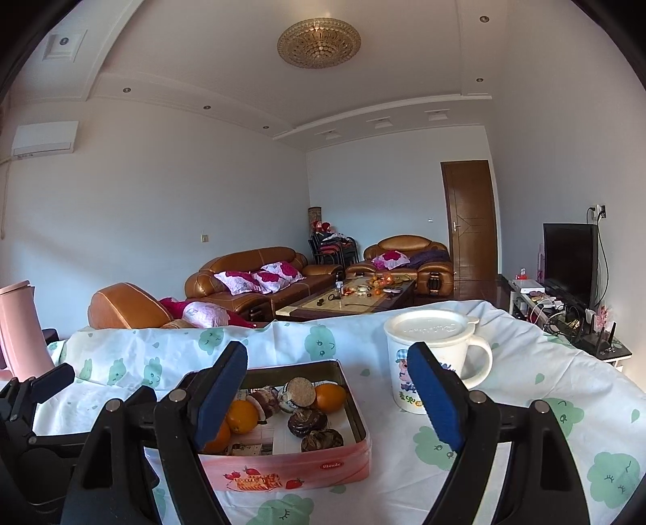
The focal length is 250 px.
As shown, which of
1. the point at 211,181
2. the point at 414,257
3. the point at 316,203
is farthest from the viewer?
the point at 316,203

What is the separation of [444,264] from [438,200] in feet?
4.607

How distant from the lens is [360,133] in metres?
3.928

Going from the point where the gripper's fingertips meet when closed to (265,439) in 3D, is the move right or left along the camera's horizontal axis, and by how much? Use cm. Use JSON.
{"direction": "left", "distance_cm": 6.3}

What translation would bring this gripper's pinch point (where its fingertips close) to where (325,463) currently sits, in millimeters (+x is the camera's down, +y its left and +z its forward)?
(99, 2, 16)

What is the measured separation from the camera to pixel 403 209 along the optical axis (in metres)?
4.097

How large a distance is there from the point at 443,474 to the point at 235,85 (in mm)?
3331

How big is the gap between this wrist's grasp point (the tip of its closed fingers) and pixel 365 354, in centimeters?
22.4

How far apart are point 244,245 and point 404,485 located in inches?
136.85

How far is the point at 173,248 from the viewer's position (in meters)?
2.365

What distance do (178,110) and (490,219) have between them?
16.368 ft

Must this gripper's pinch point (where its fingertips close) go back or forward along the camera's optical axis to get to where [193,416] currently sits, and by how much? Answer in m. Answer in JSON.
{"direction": "back", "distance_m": 0.066}

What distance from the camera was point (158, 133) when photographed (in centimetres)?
201.1

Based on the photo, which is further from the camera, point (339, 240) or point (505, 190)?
point (339, 240)

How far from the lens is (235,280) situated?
8.049 feet

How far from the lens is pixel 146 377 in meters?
0.309

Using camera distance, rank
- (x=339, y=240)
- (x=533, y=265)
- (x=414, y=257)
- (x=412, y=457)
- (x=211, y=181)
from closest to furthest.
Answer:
(x=412, y=457), (x=533, y=265), (x=211, y=181), (x=414, y=257), (x=339, y=240)

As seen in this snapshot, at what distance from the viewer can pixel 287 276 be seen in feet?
10.158

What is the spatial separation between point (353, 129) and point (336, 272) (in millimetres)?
2516

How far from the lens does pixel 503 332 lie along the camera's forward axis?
0.879 ft

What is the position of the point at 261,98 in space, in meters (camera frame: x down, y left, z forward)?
(-2.341, 0.845, 2.526)

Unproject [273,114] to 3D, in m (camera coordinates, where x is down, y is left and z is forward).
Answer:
(-2.404, 0.767, 3.001)

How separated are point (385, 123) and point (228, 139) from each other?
100.03 inches

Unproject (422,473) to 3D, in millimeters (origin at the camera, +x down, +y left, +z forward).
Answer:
(163, -81, 148)

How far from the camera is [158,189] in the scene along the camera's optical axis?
2.137m
